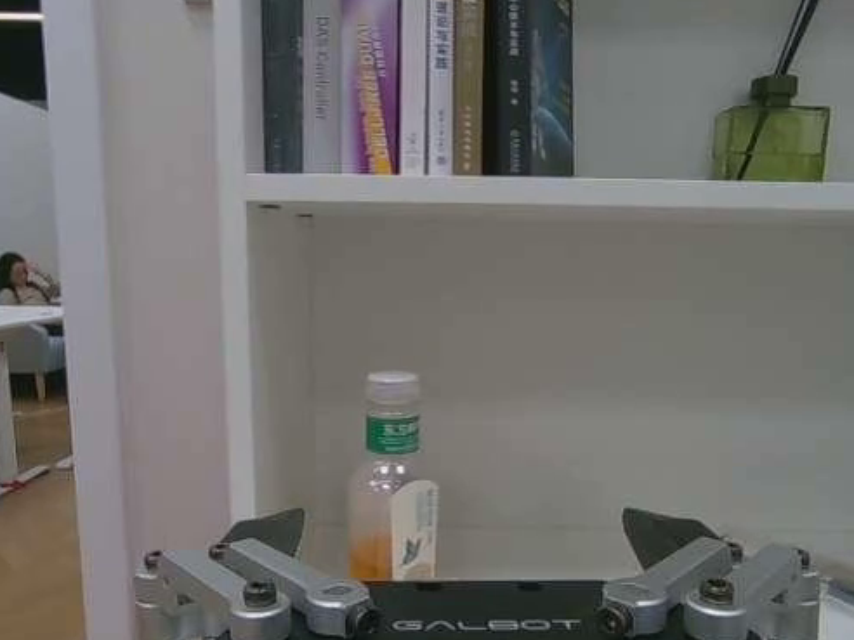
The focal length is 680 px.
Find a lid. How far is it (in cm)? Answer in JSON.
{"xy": [389, 385], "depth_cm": 48.4}
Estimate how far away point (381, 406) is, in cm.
48.5
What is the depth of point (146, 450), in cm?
71.9
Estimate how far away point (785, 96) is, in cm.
60.6
